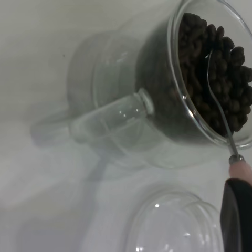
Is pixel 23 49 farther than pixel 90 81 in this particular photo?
No

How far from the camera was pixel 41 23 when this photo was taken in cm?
20.3

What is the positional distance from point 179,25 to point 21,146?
10.7 centimetres

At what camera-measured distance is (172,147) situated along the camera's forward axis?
25.4 centimetres

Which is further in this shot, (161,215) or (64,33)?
(161,215)

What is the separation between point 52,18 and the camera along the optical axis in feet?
0.686

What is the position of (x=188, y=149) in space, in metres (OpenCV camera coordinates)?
(0.052, 0.019, 0.265)

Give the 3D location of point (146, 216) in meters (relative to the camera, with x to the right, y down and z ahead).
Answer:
(0.015, 0.064, 0.225)

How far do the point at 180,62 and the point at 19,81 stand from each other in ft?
0.302

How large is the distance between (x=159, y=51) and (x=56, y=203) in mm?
103

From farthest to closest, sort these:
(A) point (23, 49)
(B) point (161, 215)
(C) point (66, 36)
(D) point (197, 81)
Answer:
(B) point (161, 215) > (C) point (66, 36) > (A) point (23, 49) > (D) point (197, 81)

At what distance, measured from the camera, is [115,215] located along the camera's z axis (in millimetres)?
209

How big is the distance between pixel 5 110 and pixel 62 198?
0.195 ft

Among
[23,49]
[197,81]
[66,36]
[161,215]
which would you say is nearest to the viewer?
[197,81]

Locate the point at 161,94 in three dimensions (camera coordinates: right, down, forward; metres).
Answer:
(0.018, -0.016, 0.161)

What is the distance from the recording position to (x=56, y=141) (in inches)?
7.63

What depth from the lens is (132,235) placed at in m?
0.215

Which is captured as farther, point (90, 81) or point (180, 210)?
point (180, 210)

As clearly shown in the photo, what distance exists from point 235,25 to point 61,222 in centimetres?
16.1

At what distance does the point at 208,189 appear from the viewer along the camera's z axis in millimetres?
270

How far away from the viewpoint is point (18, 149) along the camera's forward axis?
0.588ft

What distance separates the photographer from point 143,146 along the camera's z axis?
0.235 m

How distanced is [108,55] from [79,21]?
0.029 metres
